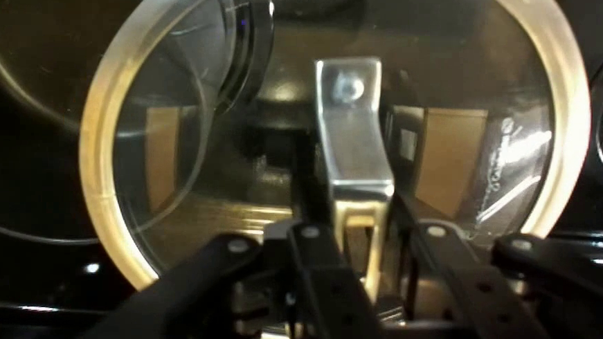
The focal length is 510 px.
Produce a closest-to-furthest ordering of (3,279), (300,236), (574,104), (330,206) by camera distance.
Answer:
(300,236), (330,206), (574,104), (3,279)

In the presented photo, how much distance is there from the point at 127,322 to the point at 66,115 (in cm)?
30.5

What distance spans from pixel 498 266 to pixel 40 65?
324mm

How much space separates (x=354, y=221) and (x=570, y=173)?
0.092m

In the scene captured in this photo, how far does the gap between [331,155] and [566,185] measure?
0.095 metres

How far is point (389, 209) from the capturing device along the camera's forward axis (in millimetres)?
150

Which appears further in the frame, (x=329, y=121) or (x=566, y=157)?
(x=566, y=157)

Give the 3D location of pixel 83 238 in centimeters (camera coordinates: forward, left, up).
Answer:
(29.2, 13.0, -4.1)

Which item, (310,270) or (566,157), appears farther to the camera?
(566,157)

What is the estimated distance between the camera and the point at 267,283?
11.9cm

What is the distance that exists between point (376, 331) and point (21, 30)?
331 mm

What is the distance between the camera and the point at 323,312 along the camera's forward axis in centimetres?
9.2

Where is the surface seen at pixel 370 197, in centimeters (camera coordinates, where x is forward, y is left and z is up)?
(14.8, -1.9, -0.8)

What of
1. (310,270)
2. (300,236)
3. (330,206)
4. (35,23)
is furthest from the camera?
(35,23)

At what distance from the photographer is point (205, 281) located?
4.19 inches

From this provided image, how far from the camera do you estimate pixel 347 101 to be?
165 millimetres

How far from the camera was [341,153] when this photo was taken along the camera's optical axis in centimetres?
15.4

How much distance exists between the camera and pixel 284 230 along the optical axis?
0.432ft

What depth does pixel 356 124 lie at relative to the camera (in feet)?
0.529

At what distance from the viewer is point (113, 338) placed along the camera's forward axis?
88mm

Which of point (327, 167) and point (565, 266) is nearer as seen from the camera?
point (565, 266)

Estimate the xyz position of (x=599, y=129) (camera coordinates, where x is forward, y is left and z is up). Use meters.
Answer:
(0.397, -0.218, 0.030)

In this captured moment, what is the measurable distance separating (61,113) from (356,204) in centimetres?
28.6
